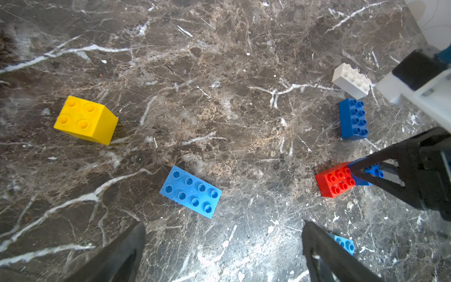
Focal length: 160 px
Give the depth of the light blue brick at <191, 191> relative to the camera. (in cm) Round it. Answer in JSON. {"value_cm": 18}
Need the left-right offset of the light blue brick at <191, 191> wrt the fingertips. (in cm) Round it. Answer in JSON. Count right as positive. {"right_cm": -4}
